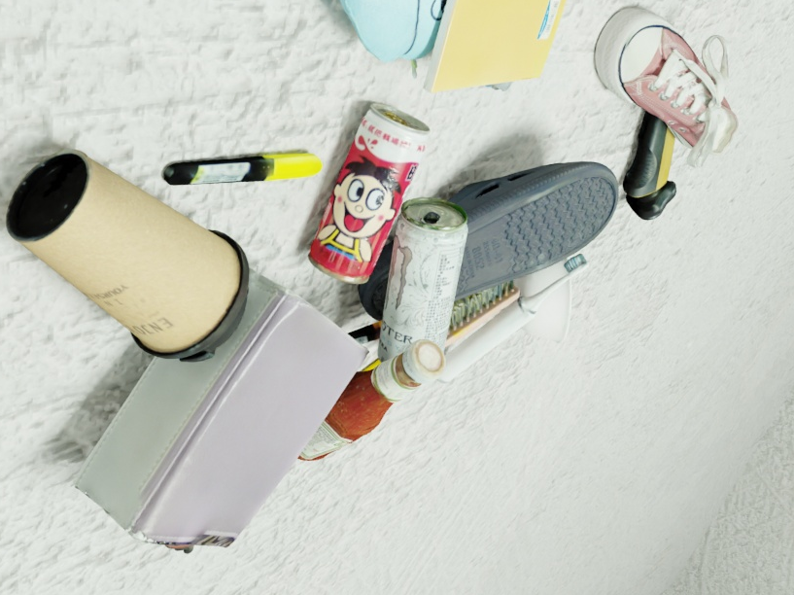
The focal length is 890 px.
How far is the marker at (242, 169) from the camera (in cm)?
61.7
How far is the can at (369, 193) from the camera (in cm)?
69.5
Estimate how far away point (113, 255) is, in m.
0.499
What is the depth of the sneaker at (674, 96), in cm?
91.7
